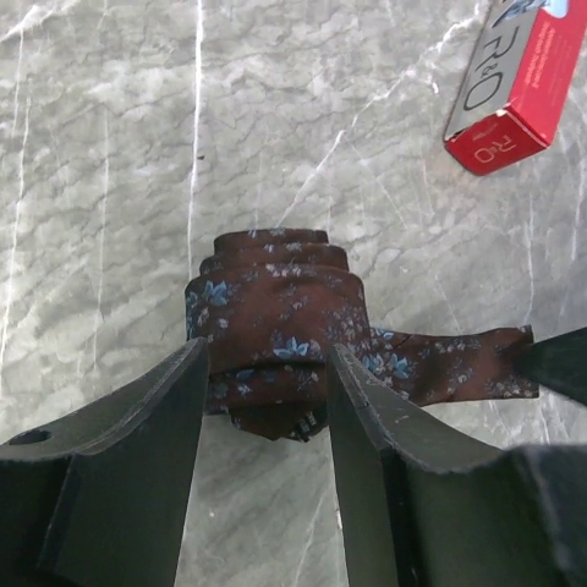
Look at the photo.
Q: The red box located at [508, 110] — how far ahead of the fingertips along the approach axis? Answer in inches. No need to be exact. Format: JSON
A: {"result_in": 7}
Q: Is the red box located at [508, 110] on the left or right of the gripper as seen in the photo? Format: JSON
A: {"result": "right"}
